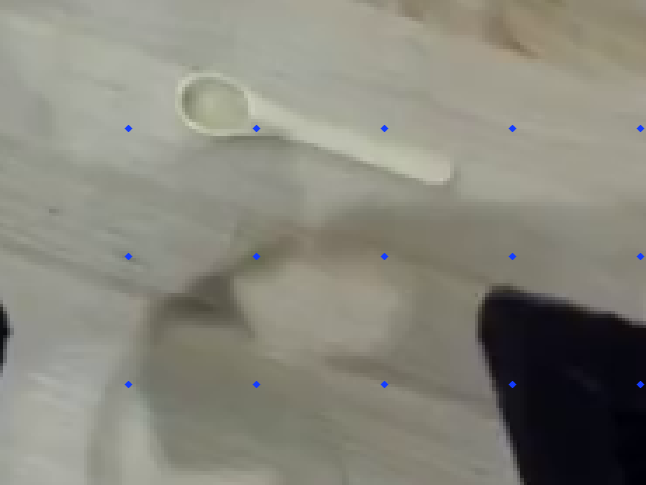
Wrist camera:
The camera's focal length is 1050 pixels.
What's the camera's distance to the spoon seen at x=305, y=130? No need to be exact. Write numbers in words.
four hundred eight millimetres
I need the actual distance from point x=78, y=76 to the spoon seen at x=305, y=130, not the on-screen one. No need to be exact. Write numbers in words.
ninety-two millimetres
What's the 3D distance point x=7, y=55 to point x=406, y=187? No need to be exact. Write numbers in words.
one hundred sixty-five millimetres
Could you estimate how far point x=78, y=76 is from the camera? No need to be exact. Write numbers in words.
four hundred seven millimetres
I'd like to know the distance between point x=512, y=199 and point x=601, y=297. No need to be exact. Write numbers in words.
fifty-one millimetres
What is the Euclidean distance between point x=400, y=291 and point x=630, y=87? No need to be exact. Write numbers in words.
one hundred eighteen millimetres
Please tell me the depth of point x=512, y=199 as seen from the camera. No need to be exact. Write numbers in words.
four hundred fourteen millimetres
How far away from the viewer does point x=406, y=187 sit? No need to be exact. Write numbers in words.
four hundred twelve millimetres
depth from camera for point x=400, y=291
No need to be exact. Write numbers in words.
four hundred twelve millimetres
